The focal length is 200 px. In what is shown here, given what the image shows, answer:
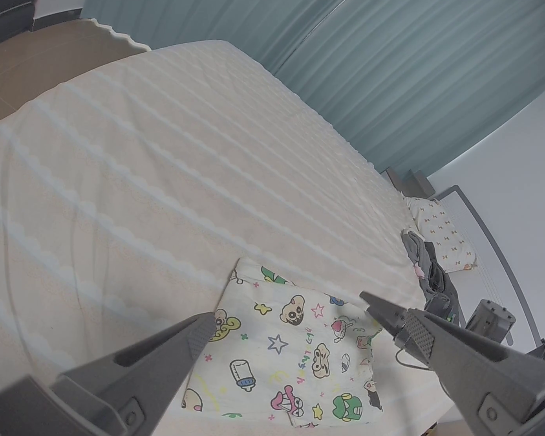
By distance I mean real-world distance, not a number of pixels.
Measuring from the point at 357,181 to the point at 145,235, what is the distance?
33.78 inches

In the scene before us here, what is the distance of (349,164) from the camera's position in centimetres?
95.1

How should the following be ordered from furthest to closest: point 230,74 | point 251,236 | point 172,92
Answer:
point 230,74 → point 172,92 → point 251,236

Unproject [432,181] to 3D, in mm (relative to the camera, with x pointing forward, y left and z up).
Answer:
(1595, -1552, 366)

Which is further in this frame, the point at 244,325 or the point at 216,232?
the point at 216,232

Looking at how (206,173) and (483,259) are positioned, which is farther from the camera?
(483,259)

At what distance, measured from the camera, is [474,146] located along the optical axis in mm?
1258

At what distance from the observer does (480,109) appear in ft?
3.321

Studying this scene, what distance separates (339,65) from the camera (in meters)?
1.094

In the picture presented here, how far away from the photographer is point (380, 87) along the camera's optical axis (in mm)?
1146

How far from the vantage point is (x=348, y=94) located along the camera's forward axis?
4.046 feet

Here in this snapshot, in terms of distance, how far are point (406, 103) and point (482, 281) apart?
1.412 meters

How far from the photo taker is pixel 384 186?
47.51 inches

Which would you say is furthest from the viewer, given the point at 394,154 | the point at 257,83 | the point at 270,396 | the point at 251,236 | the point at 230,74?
the point at 394,154

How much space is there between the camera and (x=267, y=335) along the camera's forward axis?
0.745 feet

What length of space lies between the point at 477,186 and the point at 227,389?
203.7 cm

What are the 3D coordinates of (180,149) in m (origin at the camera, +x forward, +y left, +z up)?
(0.355, 0.171, 0.122)

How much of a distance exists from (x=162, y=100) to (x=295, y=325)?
0.500 m

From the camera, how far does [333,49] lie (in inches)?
40.25

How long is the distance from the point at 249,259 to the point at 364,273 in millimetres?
347

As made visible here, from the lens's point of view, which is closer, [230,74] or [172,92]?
[172,92]

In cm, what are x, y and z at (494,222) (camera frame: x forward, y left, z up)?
(93.8, -159.3, -4.4)

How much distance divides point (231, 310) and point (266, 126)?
53.7 centimetres
